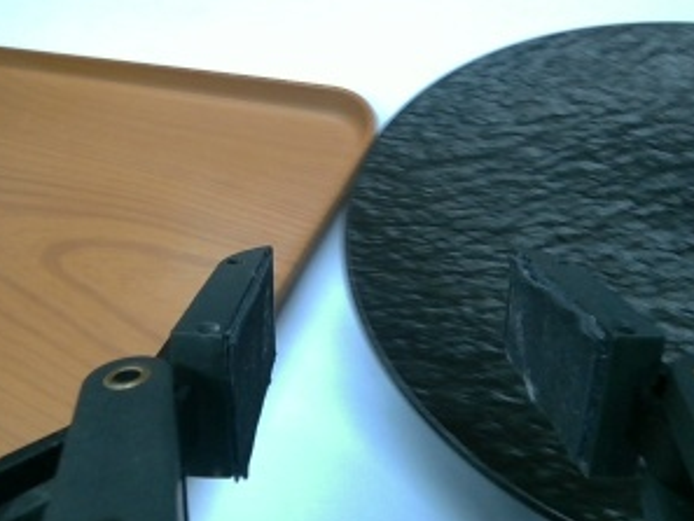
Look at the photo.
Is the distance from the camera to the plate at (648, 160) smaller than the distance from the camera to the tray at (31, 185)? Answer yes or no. Yes
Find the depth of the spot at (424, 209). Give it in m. Approx. 0.182 meters
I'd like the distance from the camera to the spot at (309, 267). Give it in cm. Approx. 19.2 centimeters
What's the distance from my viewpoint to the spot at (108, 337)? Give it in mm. Approx. 184 millimeters
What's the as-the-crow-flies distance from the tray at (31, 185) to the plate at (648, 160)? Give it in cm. Approx. 27.9 centimeters
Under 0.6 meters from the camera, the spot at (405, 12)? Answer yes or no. Yes
